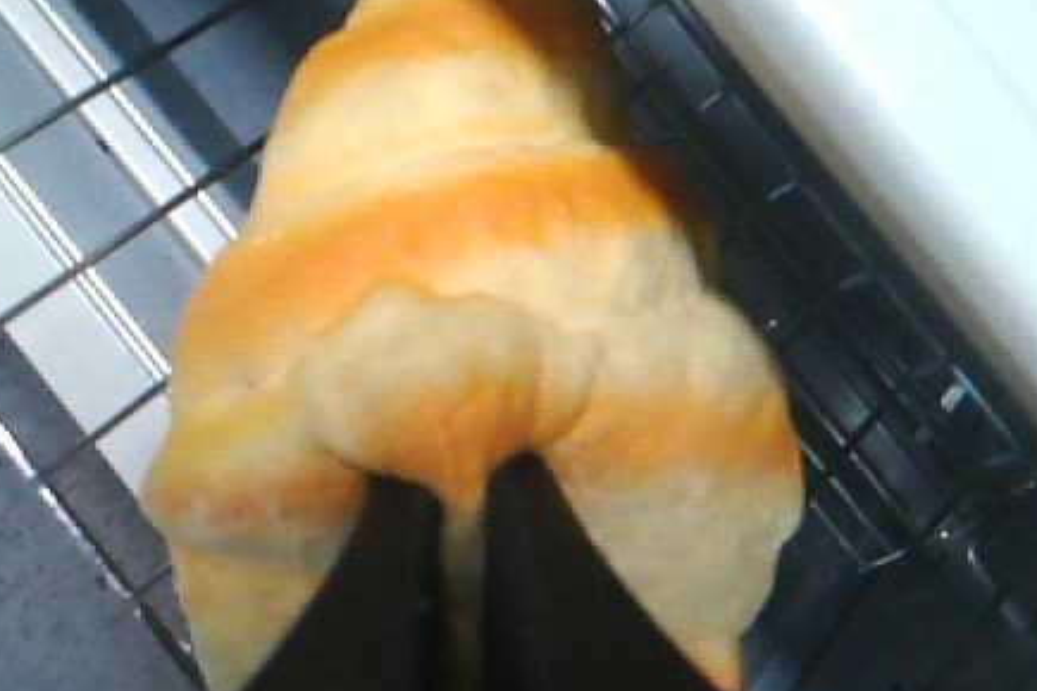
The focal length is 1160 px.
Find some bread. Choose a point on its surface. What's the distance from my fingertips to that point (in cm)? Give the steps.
Where the fingertips would meet: at (473, 551), depth ≈ 11.7 cm
Bread: at (466, 282), depth ≈ 11.9 cm
Ahead = object depth - fingertip depth = 11.9 - 11.7 = 0.2 cm
Right of the fingertips ≈ -0.1 cm
Down from the fingertips ≈ -2.7 cm
Distance = √(ahead² + right² + down²) = √(0.2² + (-0.1)² + (-2.7)²) = 2.7 cm
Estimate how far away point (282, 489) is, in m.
0.117
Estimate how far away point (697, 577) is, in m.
0.123
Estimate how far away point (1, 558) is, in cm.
24.2
